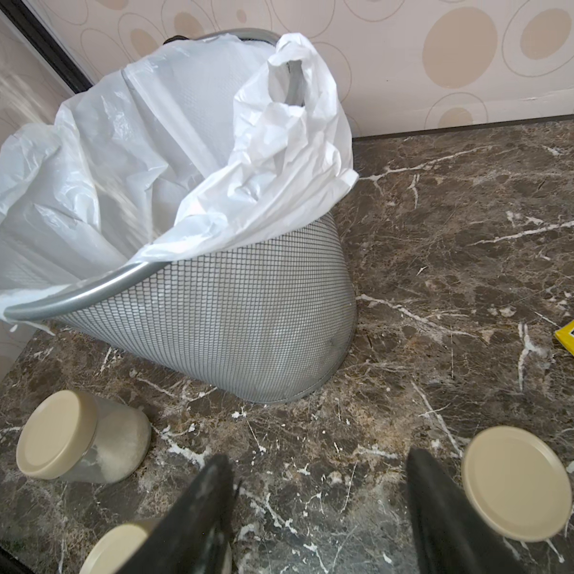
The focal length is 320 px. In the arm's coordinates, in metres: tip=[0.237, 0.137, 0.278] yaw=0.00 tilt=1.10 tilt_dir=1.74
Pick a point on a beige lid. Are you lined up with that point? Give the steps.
Beige lid: pixel (125, 539)
Where the gripper would land if lowered vertically: (410, 510)
Error right in the image ~ -0.219 m
Error up in the image ~ -0.023 m
Image right, in the arm's axes = (cos(yaw), sin(yaw)) = (cos(0.00), sin(0.00)) = (1.000, 0.000)
Image up, in the arm's axes = (-sin(yaw), cos(yaw)) = (0.000, 1.000)
Move = error right * image right + error up * image up = -0.219 * (1.000, 0.000) + (-0.023) * (0.000, 1.000) = (-0.219, -0.023) m
New position = tip + move = (0.237, 0.137) + (-0.219, -0.023) = (0.018, 0.114) m
Length of the move = sqrt((-0.219)**2 + (-0.023)**2) = 0.220 m
Lined up (within 0.02 m)? 0.220 >= 0.02, so no
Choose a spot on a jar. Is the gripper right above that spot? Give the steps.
Jar: pixel (83, 441)
Where the gripper would land if lowered vertically: (410, 510)
Error right in the image ~ -0.317 m
Error up in the image ~ 0.052 m
Image right, in the arm's axes = (cos(yaw), sin(yaw)) = (cos(0.00), sin(0.00)) = (1.000, 0.000)
Image up, in the arm's axes = (-sin(yaw), cos(yaw)) = (0.000, 1.000)
Move = error right * image right + error up * image up = -0.317 * (1.000, 0.000) + 0.052 * (0.000, 1.000) = (-0.317, 0.052) m
New position = tip + move = (0.237, 0.137) + (-0.317, 0.052) = (-0.080, 0.189) m
Length of the move = sqrt((-0.317)**2 + 0.052**2) = 0.321 m
Lined up (within 0.02 m)? 0.321 >= 0.02, so no
